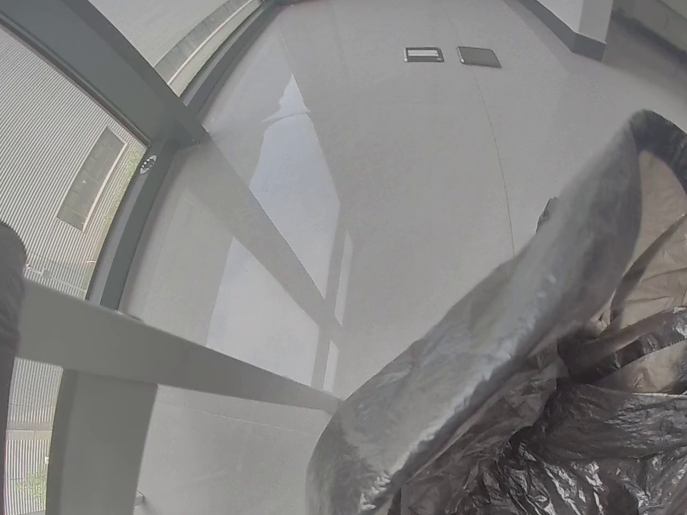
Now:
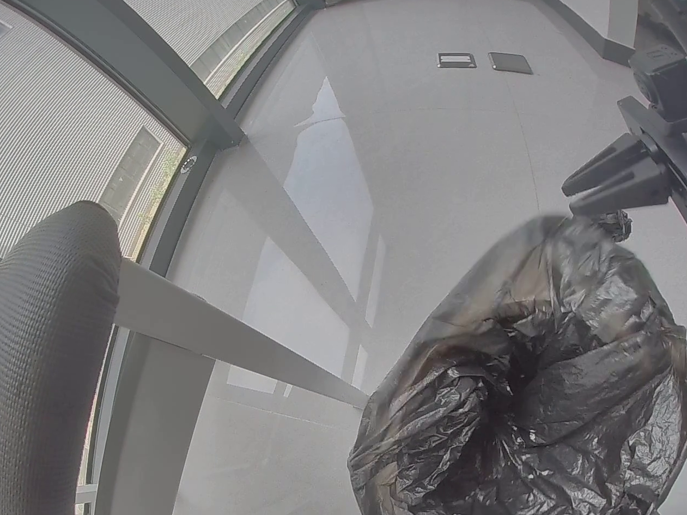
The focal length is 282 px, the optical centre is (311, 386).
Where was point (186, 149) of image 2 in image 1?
[146, 149]
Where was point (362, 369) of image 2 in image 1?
[334, 366]
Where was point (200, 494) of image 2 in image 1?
[173, 506]
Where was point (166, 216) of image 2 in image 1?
[128, 217]
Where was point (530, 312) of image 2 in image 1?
moved
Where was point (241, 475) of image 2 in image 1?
[215, 485]
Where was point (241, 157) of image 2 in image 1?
[203, 155]
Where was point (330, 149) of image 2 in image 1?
[295, 143]
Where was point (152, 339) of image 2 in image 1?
[75, 370]
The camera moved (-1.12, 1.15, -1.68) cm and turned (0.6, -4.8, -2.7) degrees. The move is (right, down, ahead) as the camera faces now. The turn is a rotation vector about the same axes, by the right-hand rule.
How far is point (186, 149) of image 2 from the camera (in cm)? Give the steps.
Match in image 1: (146, 149)
Lens distortion: too large to triangulate
Estimated depth ≈ 71.9 cm
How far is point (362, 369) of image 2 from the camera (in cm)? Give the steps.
Match in image 1: (334, 366)
Lens distortion: small
Corrected for the turn = (334, 366) rotated by (-0.6, 4.8, 2.7) degrees = (359, 370)
Shift in x = 359 - 362 = -3 px, too small to triangulate
Estimated depth ≈ 47.3 cm
